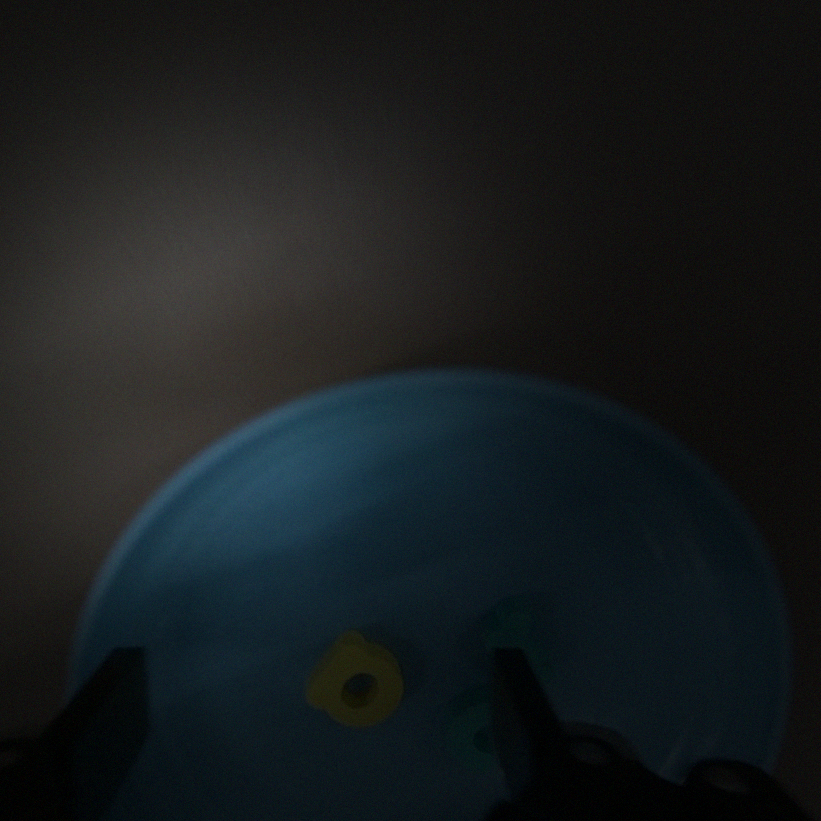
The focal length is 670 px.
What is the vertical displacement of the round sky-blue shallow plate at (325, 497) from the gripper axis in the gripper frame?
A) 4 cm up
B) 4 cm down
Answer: A)
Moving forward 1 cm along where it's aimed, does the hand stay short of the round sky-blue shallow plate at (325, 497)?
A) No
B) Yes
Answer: B)
